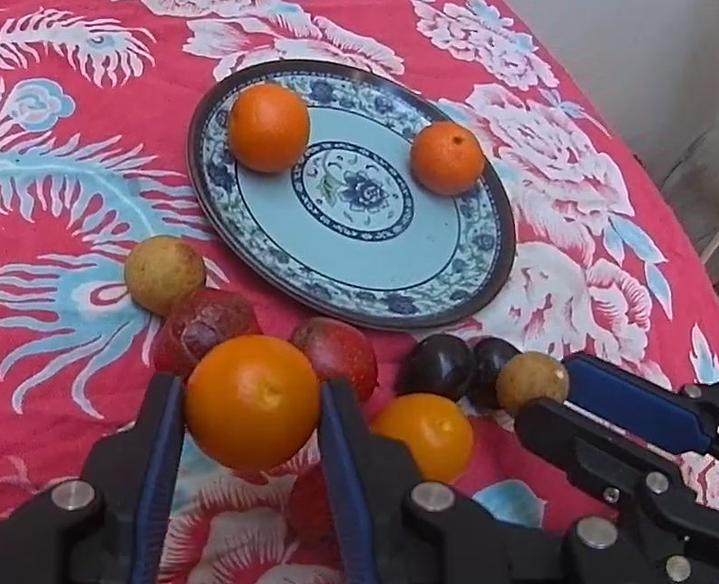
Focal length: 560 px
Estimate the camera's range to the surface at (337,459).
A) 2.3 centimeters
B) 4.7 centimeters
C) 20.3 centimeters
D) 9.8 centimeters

D

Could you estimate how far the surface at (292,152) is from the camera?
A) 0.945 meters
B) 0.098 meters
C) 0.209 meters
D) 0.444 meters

C

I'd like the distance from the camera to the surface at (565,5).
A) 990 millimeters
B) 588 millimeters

B

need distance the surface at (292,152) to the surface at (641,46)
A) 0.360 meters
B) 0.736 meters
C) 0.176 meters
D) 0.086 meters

B

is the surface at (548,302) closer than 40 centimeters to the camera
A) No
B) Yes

B

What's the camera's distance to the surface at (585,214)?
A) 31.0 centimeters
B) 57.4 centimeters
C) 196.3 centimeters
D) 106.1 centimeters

A

